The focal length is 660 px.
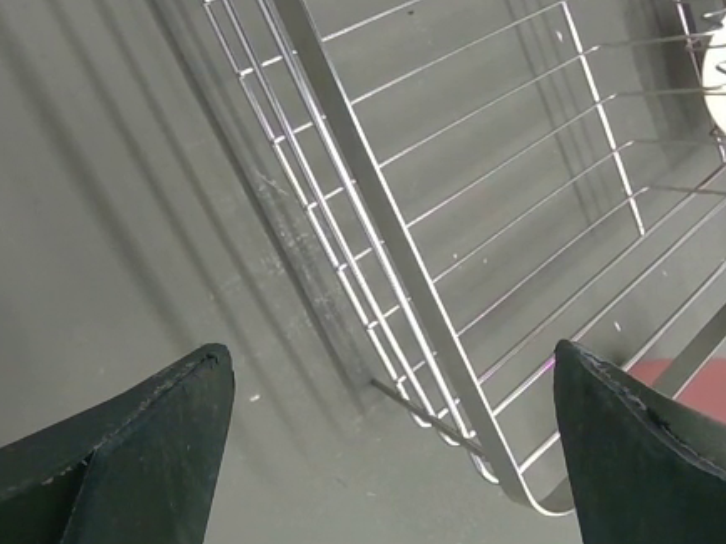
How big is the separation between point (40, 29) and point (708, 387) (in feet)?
1.177

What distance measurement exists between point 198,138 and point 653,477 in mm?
231

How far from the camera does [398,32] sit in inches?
12.86

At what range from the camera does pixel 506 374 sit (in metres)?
0.367

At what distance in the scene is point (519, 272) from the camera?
371 millimetres

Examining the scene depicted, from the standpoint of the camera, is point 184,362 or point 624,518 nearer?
point 624,518

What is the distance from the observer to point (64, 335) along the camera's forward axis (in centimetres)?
24.9

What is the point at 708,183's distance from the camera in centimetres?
46.8

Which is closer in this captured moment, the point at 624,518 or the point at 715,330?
the point at 624,518

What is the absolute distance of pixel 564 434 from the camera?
0.453ft

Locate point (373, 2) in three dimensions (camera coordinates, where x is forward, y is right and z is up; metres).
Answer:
(0.319, 0.005, 0.131)

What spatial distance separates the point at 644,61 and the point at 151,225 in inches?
13.44

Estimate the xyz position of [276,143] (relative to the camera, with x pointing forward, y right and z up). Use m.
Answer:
(0.291, -0.038, 0.057)

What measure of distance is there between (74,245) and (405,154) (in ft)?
0.526

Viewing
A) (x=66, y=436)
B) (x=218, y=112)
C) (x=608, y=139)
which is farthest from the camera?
(x=608, y=139)

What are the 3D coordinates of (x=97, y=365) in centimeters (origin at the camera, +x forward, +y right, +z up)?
(25.5, -10.2, -3.6)

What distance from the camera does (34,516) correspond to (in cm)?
7.0

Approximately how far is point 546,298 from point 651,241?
108 mm

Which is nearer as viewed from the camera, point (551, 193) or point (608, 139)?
point (551, 193)

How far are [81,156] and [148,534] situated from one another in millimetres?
188

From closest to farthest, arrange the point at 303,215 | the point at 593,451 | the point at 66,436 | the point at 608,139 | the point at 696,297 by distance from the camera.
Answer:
the point at 66,436 < the point at 593,451 < the point at 303,215 < the point at 608,139 < the point at 696,297

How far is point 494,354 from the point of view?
0.362 metres

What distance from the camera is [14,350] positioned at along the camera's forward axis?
240mm
